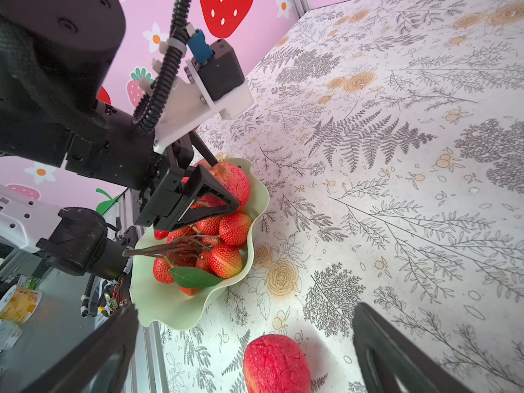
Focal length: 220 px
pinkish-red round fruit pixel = column 230, row 179
